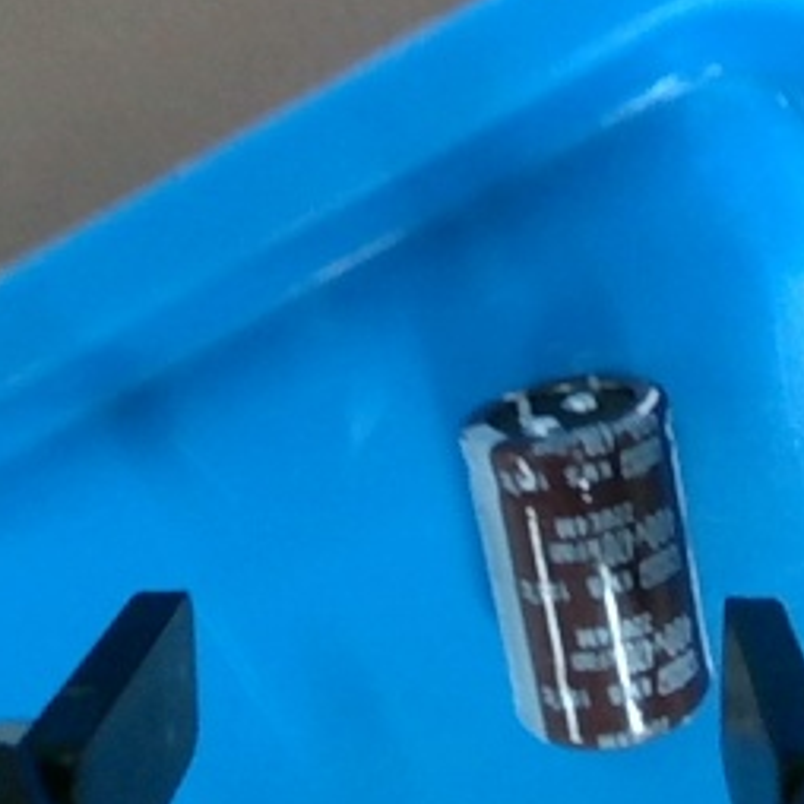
The dark cylindrical capacitor at 574,463 — real length, in cm? A rough figure will do. Answer: 5
How broad is the dark cylindrical capacitor at 574,463, in cm? A rough figure will do. Answer: 3
Looking at this photo, what's the depth of the dark cylindrical capacitor at 574,463, in cm? A rough figure will do. Answer: 16
